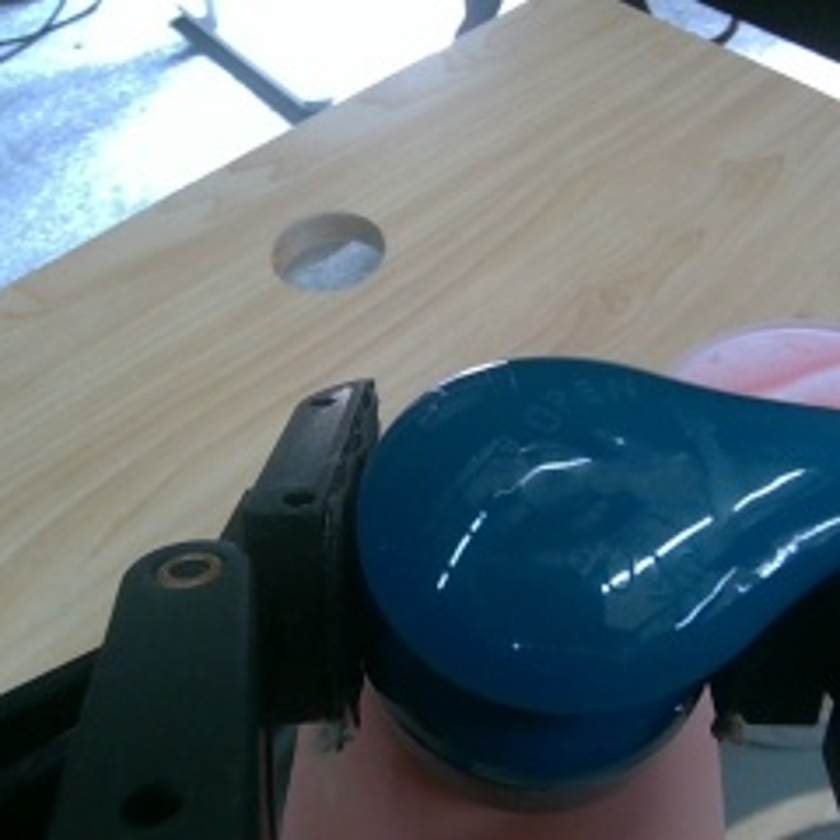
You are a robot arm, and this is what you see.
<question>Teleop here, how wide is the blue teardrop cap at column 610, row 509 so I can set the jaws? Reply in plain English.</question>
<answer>Measured across, the blue teardrop cap at column 610, row 509 comes to 4.7cm.</answer>
